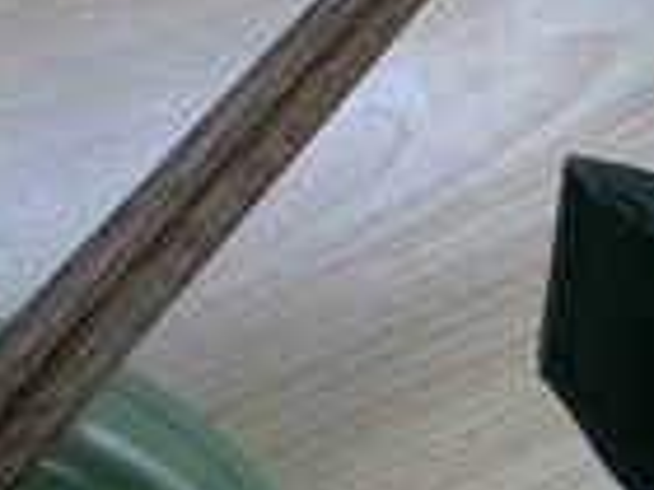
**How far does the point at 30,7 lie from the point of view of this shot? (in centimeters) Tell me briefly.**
Roughly 19.0cm from the viewpoint.

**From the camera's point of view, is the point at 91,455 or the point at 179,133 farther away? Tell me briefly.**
The point at 179,133 is the farther one.

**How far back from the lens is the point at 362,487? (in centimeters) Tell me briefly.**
Maybe 17.8cm.

